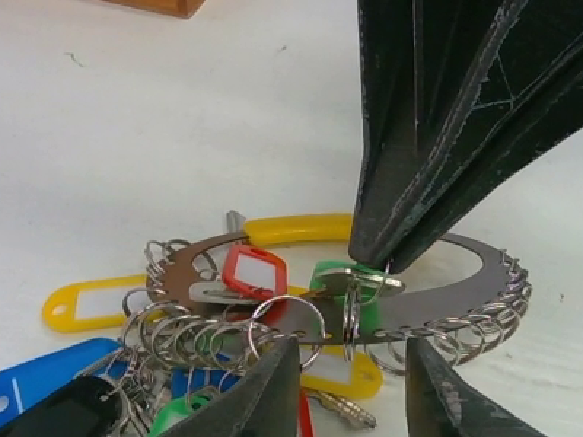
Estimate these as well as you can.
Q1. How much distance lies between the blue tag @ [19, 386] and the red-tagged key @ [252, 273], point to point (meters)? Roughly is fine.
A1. 0.09

